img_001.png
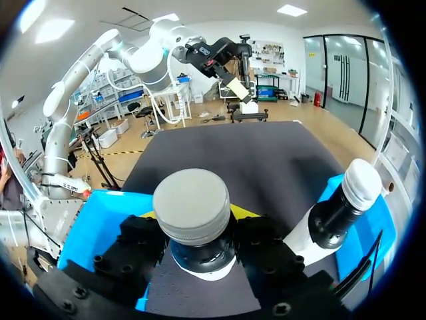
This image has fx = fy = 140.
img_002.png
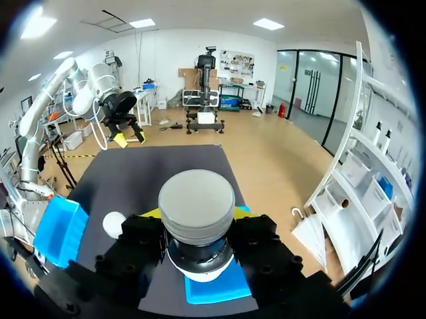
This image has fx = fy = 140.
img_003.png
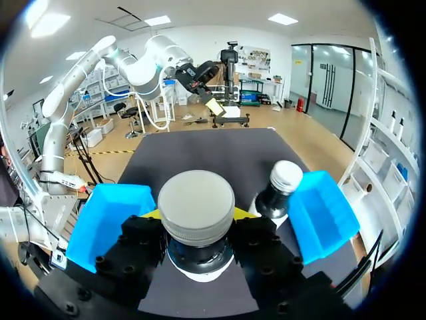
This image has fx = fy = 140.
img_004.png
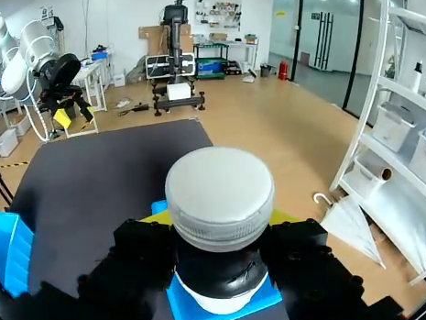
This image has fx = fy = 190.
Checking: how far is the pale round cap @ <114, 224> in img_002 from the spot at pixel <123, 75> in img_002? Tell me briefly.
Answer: Roughly 463.5 centimetres.
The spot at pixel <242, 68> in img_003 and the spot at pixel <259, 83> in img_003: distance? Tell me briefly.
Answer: Around 69.0 centimetres, point to point.
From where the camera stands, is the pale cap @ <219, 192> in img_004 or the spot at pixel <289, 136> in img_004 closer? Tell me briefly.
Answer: Pretty sure it's the pale cap @ <219, 192> in img_004.
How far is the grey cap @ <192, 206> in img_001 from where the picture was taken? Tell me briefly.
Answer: Somewhere near 6.7 centimetres.
